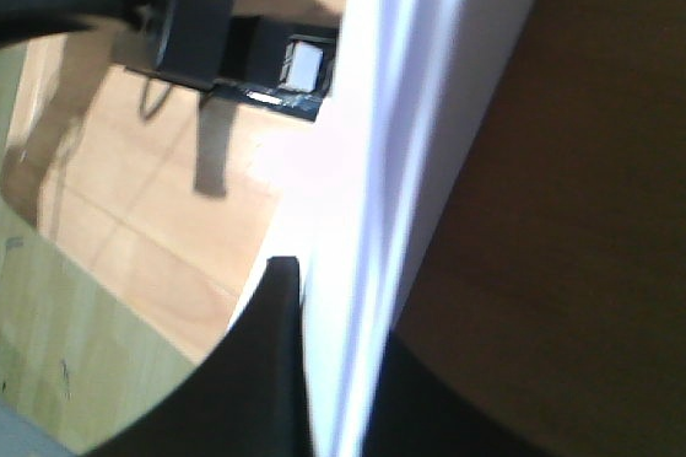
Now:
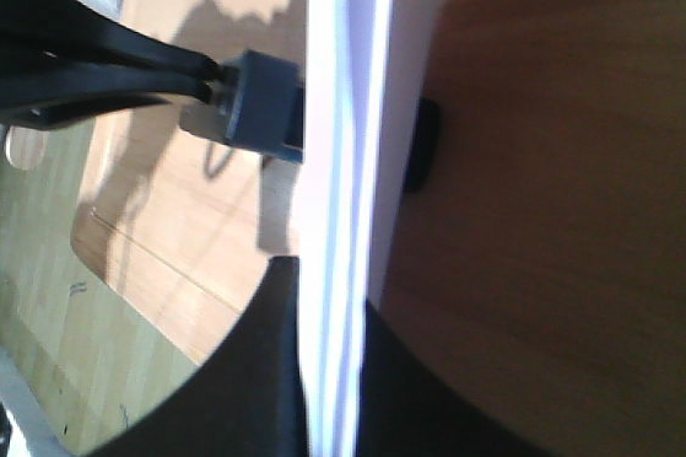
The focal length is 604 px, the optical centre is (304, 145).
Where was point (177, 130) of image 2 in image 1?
[110, 69]
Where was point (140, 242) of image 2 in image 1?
[72, 187]
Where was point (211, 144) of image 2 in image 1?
[146, 83]
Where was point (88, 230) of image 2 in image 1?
[18, 177]
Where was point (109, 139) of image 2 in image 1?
[39, 79]
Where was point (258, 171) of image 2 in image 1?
[195, 111]
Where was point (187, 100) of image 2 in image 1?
[114, 25]
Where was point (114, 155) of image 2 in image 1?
[45, 96]
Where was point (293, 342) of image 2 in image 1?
on the gripper
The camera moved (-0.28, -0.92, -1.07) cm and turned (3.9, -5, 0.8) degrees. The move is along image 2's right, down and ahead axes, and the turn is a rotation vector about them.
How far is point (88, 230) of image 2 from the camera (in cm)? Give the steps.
In image 1: (18, 177)
Lens distortion: small
Corrected for the turn = (18, 177) rotated by (-3.9, 5, -0.8) degrees = (79, 220)
Disparity in y = 220 − 230 = -10 px
Pixels from centre = 220 − 145 = 75 px
Depth = (focal length × move down − pixels from centre × move ahead) / disparity = (604 × (-0.92) − 75 × (-1.07)) / (-10) = (-555.68 − (-80.25)) / (-10) = -475.43 / (-10) = 47.5 cm
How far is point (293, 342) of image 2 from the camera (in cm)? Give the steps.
In image 1: it moves with the camera, so can't triangulate
Depth by eye ≈ 8.6 cm
